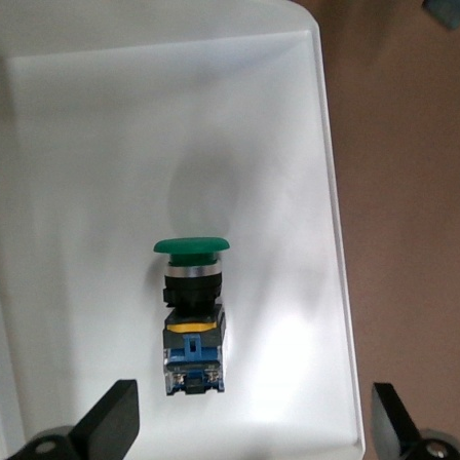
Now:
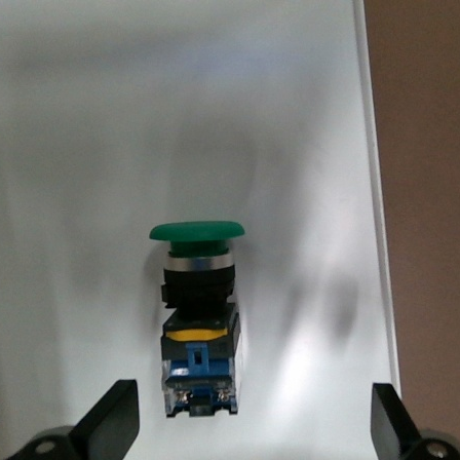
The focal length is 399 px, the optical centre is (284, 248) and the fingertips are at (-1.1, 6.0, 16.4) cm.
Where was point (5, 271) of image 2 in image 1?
[28, 277]
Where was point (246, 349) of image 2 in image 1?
[230, 338]
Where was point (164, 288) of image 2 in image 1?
[165, 291]
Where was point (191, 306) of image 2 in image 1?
[187, 305]
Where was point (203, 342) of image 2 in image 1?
[197, 333]
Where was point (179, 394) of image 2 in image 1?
[176, 377]
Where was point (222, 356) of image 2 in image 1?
[212, 345]
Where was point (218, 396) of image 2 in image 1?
[208, 378]
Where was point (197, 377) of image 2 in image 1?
[192, 362]
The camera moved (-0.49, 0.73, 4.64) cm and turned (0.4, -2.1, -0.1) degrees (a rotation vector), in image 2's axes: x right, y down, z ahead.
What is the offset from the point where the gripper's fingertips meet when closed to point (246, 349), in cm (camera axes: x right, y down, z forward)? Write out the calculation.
In image 1: (230, 338)
Lens distortion: small
Corrected for the turn = (230, 338) rotated by (-0.4, 2.1, 0.1) degrees = (245, 340)
Parallax in y = 340 - 349 = -9 px, too small to triangulate
Depth ≈ 21.0 cm
Right of the camera = (x - centre x) * depth / focal length = (246 - 284) * 21.0 / 399 = -2.0 cm
Down from the camera = (y - centre y) * depth / focal length = (349 - 248) * 21.0 / 399 = 5.3 cm
Offset = (right, down, depth) - fingertips = (-2.0, 5.3, 21.0) - (-1.1, 6.0, 16.4) = (-0.9, -0.7, 4.6) cm
Would the fingertips close on that exact spot? no
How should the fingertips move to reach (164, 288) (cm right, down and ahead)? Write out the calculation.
In image 1: (165, 291)
Lens distortion: small, but the shift is too small to rely on once the turn is undone
Depth ≈ 17.2 cm
Right of the camera = (x - centre x) * depth / focal length = (164 - 284) * 17.2 / 399 = -5.2 cm
Down from the camera = (y - centre y) * depth / focal length = (288 - 248) * 17.2 / 399 = 1.7 cm
Offset = (right, down, depth) - fingertips = (-5.2, 1.7, 17.2) - (-1.1, 6.0, 16.4) = (-4.1, -4.3, 0.8) cm
Would the fingertips close on that exact spot? no
